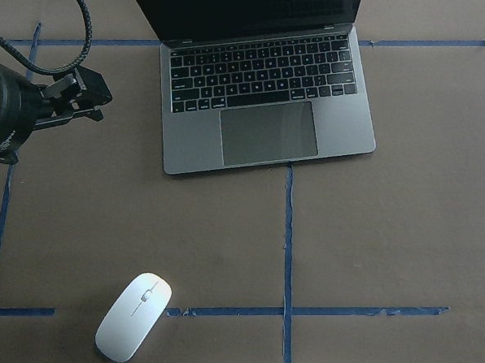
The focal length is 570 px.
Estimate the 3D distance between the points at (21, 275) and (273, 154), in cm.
37.7
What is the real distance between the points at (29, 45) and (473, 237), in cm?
72.9
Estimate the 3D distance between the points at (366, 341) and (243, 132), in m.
0.331
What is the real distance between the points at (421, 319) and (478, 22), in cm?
46.4
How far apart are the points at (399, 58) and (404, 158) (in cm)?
16.5
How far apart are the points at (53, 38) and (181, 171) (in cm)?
30.7
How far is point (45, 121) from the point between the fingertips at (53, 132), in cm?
8.8
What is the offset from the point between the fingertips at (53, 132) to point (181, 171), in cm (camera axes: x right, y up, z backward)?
7.4, -6.6, -25.3
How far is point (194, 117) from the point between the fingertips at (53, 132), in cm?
29.0
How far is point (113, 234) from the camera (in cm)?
79.2
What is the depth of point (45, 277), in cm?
76.6
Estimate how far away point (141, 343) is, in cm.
73.5
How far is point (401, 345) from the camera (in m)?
0.741
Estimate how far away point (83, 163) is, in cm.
82.5
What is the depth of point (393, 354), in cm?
73.8
